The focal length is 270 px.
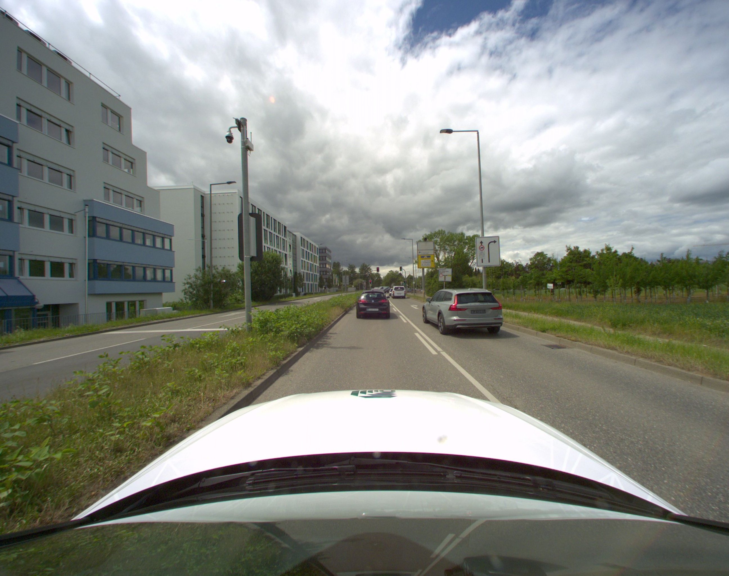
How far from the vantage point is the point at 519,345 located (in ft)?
22.7

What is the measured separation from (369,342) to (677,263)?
41344 millimetres

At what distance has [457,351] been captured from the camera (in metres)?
6.51

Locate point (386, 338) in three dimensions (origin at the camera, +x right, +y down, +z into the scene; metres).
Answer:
(0.51, 1.57, 8.40)

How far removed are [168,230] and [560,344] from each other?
38.4 metres

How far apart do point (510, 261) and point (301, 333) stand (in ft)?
235

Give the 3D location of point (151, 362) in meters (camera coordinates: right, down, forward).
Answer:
(-3.62, 1.25, 4.53)

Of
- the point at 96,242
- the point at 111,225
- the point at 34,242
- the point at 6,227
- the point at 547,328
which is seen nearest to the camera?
the point at 547,328

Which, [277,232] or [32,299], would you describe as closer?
[32,299]

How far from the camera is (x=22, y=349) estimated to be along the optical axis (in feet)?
27.6

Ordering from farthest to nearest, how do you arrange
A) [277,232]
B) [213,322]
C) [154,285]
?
[277,232] → [154,285] → [213,322]

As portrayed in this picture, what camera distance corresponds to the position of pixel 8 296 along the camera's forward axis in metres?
17.0

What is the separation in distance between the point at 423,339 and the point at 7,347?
12.9 m

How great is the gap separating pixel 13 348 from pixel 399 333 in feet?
40.6

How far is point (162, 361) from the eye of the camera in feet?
14.8

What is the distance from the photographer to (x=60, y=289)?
21.5 metres

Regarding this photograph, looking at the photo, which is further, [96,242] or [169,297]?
[169,297]

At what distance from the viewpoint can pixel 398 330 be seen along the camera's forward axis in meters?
9.71

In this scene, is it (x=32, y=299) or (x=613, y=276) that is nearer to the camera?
(x=32, y=299)

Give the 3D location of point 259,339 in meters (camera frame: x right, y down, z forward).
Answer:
(-2.39, 1.12, 5.89)

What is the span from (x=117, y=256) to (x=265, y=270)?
13.0 meters

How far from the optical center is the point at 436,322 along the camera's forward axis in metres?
9.87

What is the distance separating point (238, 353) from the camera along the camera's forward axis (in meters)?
5.16
